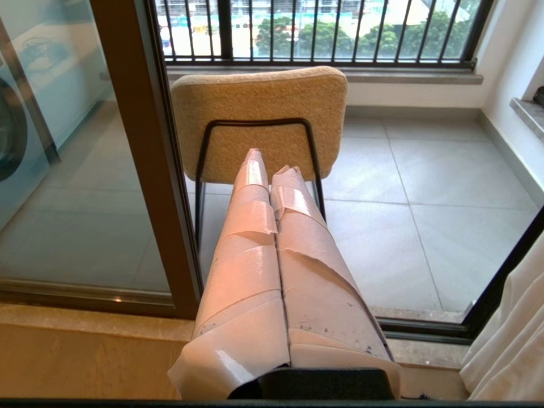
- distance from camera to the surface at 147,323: 134.1 cm
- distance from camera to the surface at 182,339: 128.6 cm
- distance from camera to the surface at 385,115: 249.5 cm
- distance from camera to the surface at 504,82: 216.4 cm
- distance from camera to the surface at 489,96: 231.9 cm
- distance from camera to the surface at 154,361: 124.4 cm
